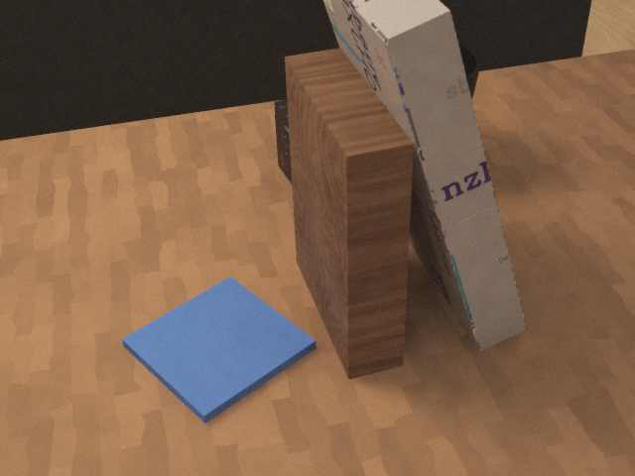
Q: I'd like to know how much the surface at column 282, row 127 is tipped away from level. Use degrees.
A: 90
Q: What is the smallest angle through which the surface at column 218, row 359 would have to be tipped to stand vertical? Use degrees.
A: 90
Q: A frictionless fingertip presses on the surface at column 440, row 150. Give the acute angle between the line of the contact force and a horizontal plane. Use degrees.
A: 0
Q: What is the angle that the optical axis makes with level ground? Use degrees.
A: 38
